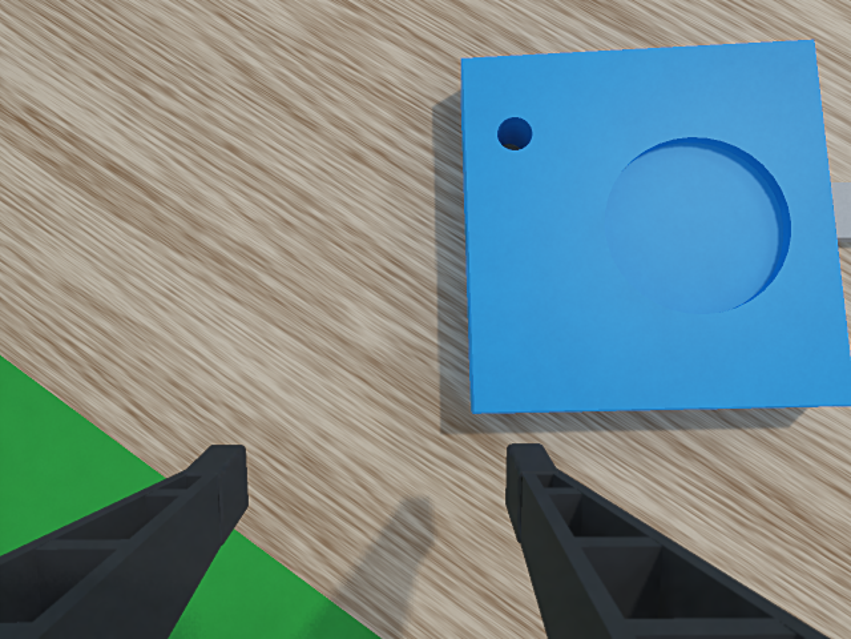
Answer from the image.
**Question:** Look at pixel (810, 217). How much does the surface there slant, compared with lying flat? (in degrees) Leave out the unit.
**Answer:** 0

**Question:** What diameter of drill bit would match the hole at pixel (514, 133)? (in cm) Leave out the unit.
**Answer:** 1

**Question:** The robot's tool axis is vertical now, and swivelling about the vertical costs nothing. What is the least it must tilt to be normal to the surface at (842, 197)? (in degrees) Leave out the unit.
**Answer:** 0

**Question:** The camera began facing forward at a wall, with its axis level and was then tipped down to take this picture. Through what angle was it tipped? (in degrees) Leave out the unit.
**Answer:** 83

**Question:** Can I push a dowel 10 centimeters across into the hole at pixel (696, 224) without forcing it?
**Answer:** Nope.

